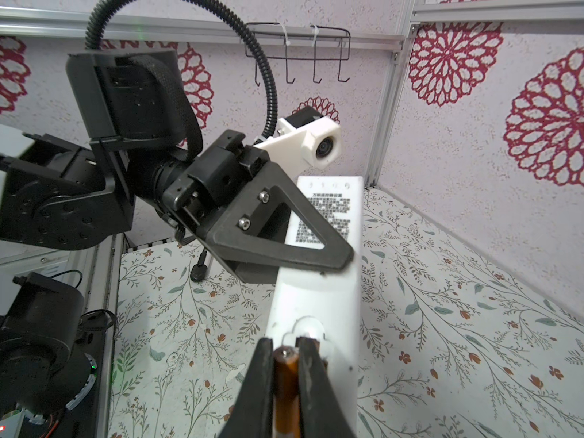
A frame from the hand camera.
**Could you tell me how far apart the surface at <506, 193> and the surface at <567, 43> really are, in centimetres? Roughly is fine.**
25 centimetres

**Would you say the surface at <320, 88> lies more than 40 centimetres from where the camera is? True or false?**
true

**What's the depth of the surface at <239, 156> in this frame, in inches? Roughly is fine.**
6 inches

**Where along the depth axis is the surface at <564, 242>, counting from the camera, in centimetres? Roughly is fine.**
47 centimetres

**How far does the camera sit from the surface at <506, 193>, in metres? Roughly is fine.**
0.53 metres

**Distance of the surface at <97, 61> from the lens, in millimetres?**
149 millimetres

